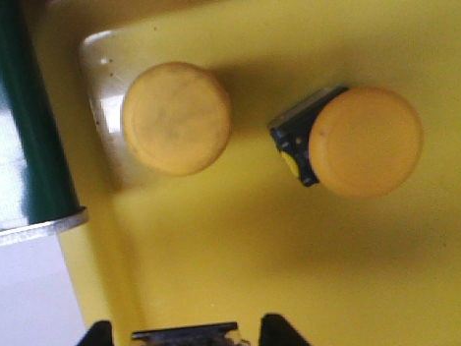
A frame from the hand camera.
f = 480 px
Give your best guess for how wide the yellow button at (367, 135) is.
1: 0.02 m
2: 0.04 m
2: 0.04 m
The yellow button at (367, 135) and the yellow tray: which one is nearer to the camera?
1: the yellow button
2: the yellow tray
1: the yellow button
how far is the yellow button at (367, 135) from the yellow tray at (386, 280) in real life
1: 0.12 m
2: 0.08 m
1: 0.12 m
